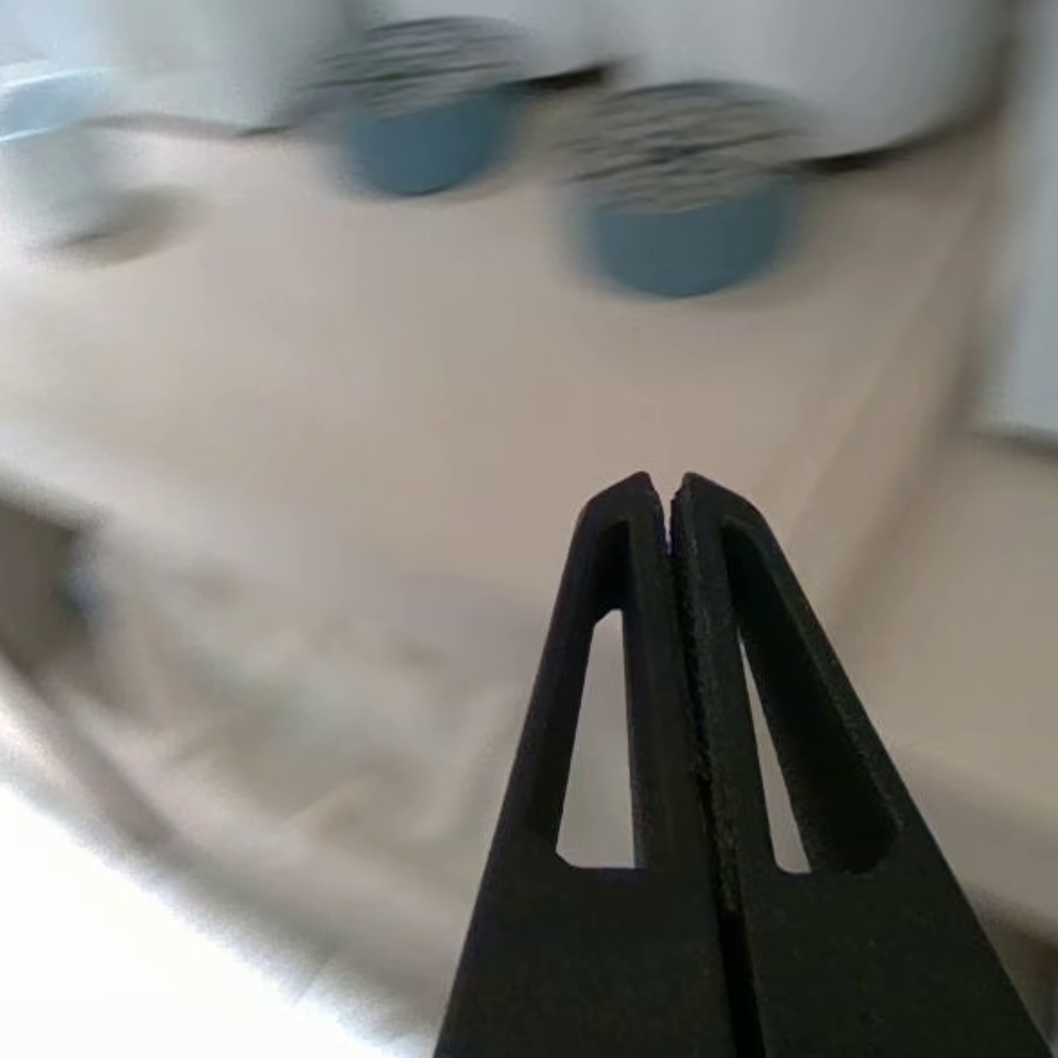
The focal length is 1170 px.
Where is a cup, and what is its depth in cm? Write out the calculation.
Position in the image: (42, 148)
Edges: (30, 80), (63, 244)
Apparent span = √((63 - 30)² + (244 - 80)²) = 167 px
Physical span ≈ 9.8 cm
Distance from the camera = focal length · physical span / apparent span = 1170 · 9.8 / 167 = 68.7 cm
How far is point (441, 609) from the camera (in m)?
0.529
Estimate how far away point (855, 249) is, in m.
0.589
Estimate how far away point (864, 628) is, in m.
0.441
